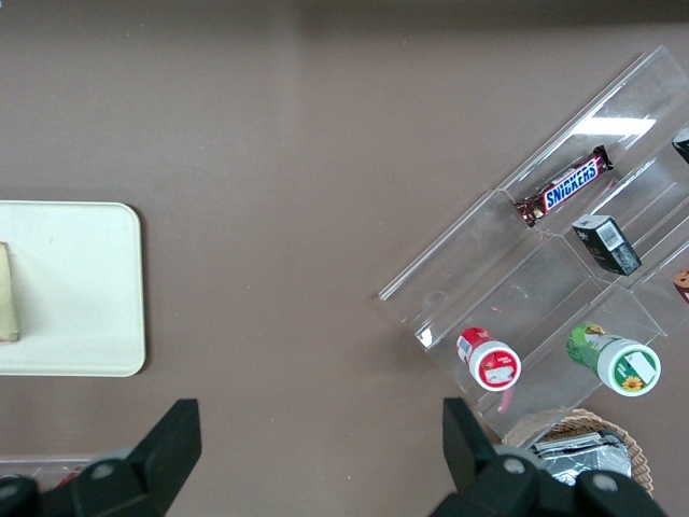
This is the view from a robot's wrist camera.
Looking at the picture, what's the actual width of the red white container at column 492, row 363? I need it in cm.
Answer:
About 4.7 cm
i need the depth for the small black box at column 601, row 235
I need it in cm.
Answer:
About 48.3 cm
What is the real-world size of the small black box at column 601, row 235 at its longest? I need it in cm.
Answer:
About 8.1 cm
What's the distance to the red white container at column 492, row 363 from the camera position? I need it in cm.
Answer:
About 45.2 cm
